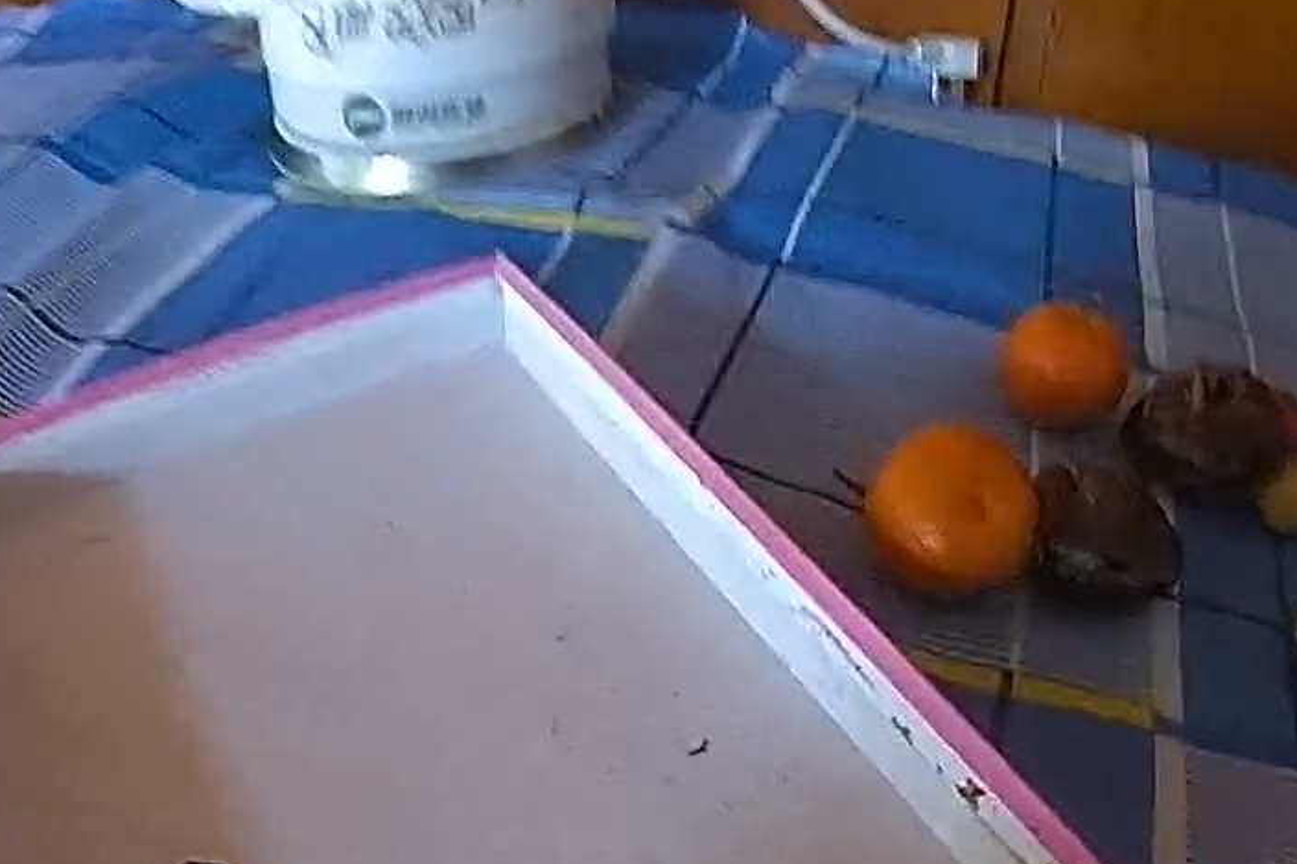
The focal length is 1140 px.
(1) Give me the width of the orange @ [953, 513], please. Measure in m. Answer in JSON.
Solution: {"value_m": 0.041}
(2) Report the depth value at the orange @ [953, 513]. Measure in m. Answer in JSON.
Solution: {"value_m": 0.259}
